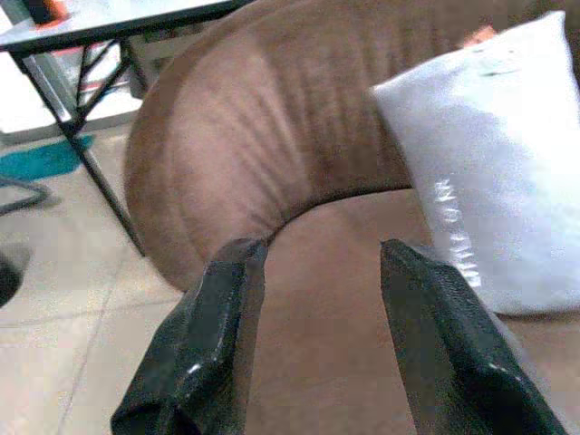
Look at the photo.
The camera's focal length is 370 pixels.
(1) Less than 30 cm between the lens and the spot at pixel column 550, row 265?
Solution: No.
(2) Less than 60 cm between the lens and the spot at pixel column 507, row 312?
Solution: Yes.
(3) Less than 40 cm between the lens and the spot at pixel column 159, row 262?
Solution: No.
(4) Less than 40 cm between the lens and the spot at pixel column 54, row 26?
Solution: No.
(5) Less than 29 cm between the lens and the spot at pixel column 223, row 175?
Solution: No.
(6) Less than 21 cm between the lens and the spot at pixel column 451, row 205?
Solution: No.
